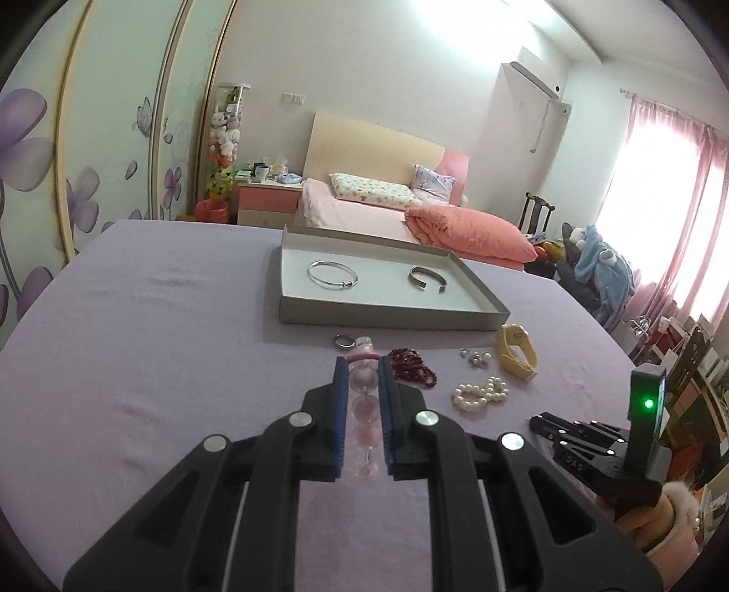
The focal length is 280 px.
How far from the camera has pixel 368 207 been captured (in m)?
1.826

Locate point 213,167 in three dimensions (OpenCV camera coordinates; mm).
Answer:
(-1130, -979, 1734)

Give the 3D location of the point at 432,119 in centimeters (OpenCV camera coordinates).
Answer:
(60.6, -157.1, 206.3)

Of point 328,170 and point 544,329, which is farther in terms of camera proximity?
point 328,170

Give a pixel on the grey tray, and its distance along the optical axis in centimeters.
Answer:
(392, 314), 32.1 centimeters

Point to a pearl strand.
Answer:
(481,393)

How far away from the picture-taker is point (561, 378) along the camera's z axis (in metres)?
0.336

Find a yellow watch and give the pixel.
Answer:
(517,358)

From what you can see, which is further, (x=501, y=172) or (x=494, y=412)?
(x=501, y=172)

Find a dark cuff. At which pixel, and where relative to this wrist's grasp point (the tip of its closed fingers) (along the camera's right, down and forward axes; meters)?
(427,278), offset (0.112, -0.068, 0.350)

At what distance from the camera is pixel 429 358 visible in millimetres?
312

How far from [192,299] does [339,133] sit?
2.088 meters

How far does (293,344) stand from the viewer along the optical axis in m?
0.275

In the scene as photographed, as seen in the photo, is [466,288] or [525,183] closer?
[466,288]

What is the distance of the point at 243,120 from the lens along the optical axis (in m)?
1.701

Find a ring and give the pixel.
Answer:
(344, 342)

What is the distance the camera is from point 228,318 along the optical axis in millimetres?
279

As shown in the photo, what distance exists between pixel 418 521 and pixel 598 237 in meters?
2.352

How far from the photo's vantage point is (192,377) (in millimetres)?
205

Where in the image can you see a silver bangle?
(333, 274)

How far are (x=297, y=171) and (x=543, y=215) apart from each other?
2523 millimetres

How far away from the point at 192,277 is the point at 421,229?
1.438m

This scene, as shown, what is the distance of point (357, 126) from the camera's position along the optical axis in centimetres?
192.8
